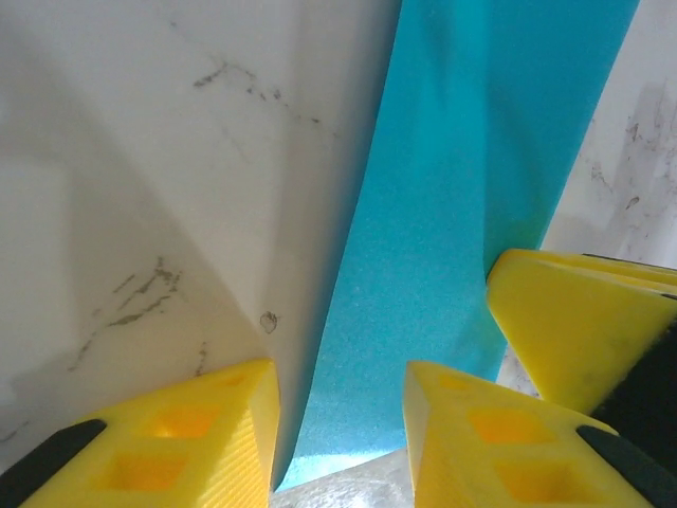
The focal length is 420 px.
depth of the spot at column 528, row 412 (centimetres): 6.7
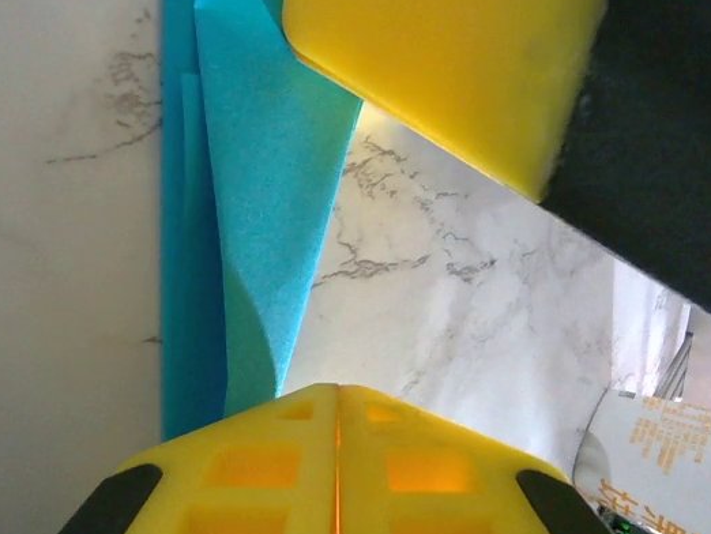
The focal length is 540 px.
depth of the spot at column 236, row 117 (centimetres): 7.6
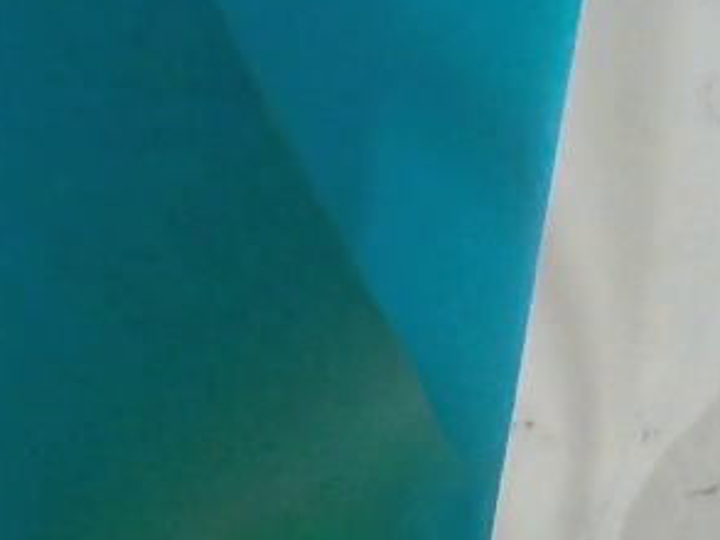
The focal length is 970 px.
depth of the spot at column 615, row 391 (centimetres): 13.3
